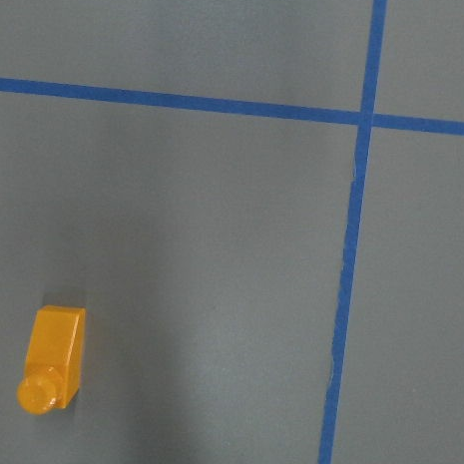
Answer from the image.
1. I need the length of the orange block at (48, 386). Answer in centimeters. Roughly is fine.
Around 7 centimeters long.
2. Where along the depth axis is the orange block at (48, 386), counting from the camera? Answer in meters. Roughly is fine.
Close to 0.31 meters.
